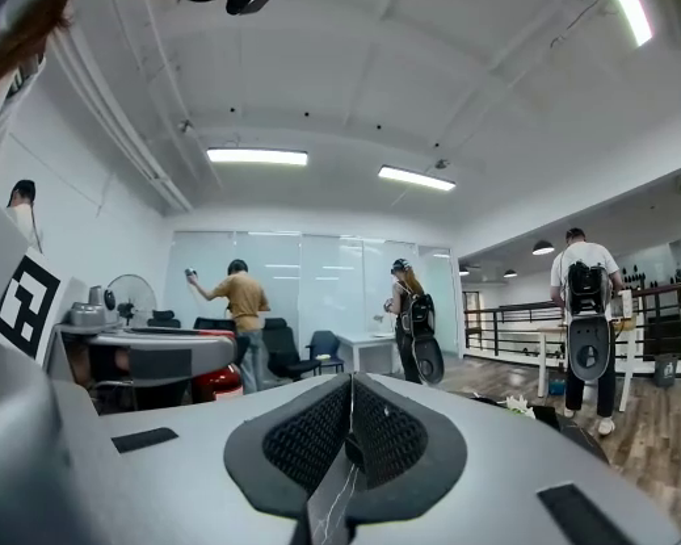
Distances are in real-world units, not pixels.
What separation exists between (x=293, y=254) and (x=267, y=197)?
3.691 ft

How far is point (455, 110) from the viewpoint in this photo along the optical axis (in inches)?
80.76

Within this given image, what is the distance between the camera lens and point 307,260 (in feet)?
10.337

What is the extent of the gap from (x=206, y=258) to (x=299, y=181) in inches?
80.23

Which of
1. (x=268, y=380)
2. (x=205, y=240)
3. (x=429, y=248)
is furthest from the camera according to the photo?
(x=429, y=248)

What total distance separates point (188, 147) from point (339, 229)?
111.84 inches

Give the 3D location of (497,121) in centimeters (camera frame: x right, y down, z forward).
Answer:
(225.1, -224.1, 196.5)

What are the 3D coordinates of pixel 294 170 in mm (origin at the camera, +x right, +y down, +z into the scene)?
(-840, -1841, 3318)

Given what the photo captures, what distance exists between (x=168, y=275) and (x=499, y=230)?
5496 mm

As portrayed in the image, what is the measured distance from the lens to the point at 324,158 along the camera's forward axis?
3018mm

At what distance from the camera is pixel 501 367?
2.390 m

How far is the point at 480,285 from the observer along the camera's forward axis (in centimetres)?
513.2

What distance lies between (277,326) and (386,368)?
6.170 ft

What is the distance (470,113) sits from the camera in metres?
2.022

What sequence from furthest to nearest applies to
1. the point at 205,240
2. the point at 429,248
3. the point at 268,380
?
the point at 429,248 > the point at 205,240 > the point at 268,380

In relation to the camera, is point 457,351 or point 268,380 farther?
point 457,351

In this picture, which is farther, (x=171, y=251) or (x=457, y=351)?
(x=457, y=351)

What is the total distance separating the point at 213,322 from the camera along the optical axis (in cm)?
132.4

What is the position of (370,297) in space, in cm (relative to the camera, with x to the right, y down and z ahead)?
(50.4, 41.7, 325.1)

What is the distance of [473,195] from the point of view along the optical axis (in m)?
3.288

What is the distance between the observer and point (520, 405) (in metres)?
0.365

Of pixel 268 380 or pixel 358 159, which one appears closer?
pixel 268 380

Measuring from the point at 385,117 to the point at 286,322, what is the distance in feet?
10.891
